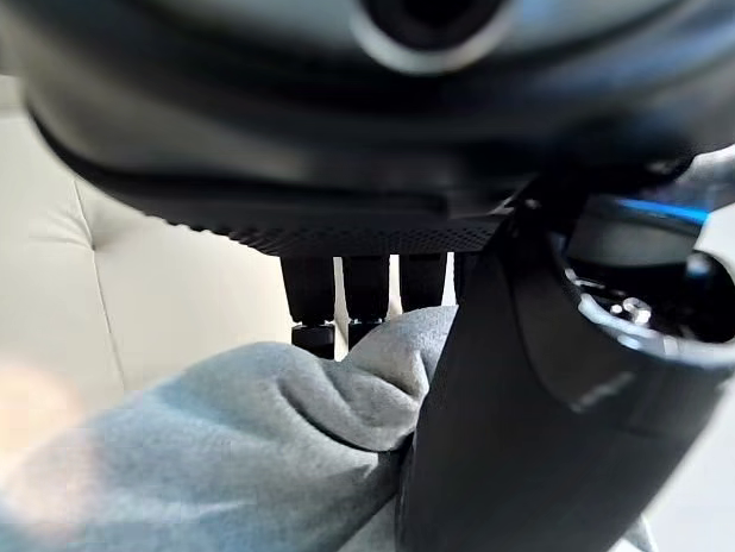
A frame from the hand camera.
Identify whichever of the surface at column 547, row 518 and the surface at column 41, row 468 lies farther from the camera.
A. the surface at column 547, row 518
B. the surface at column 41, row 468
Answer: B. the surface at column 41, row 468
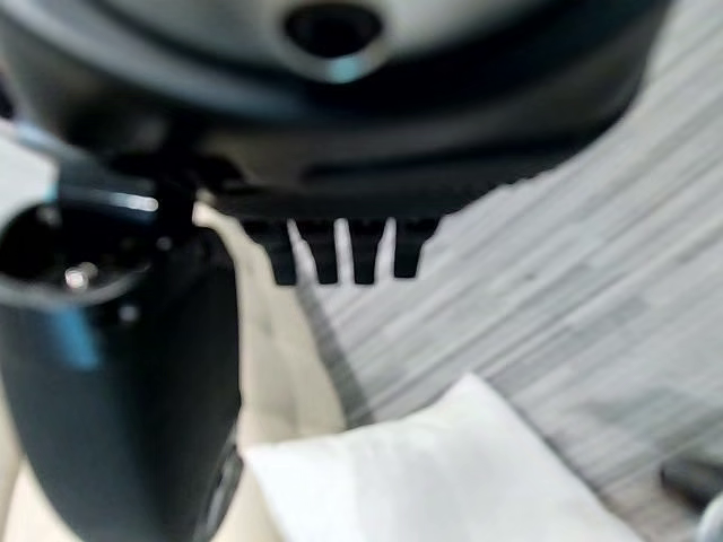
Identify whichever of the surface at column 350, row 113 and the surface at column 154, row 504 lies farther from the camera.
A. the surface at column 350, row 113
B. the surface at column 154, row 504
Answer: B. the surface at column 154, row 504
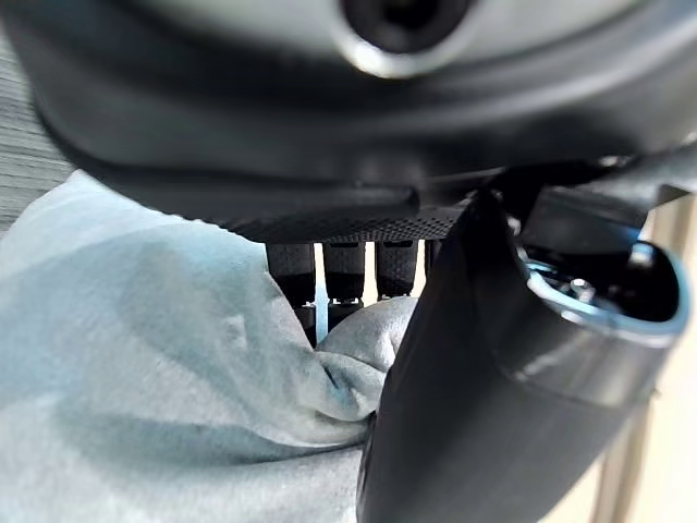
Identify whichever of the surface at column 374, row 484 and the surface at column 449, row 336 lies farther from the camera.
A. the surface at column 449, row 336
B. the surface at column 374, row 484
Answer: B. the surface at column 374, row 484
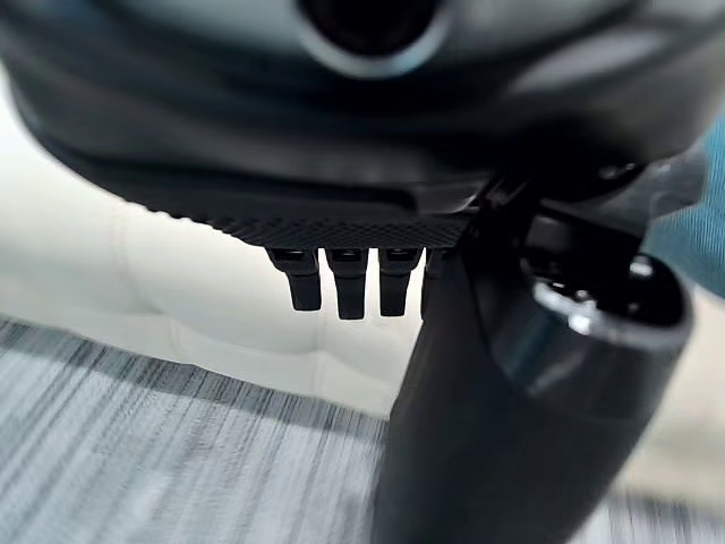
Identify whichever of the surface at column 514, row 495 and the surface at column 160, row 443 lies farther from the camera.
A. the surface at column 160, row 443
B. the surface at column 514, row 495
Answer: A. the surface at column 160, row 443
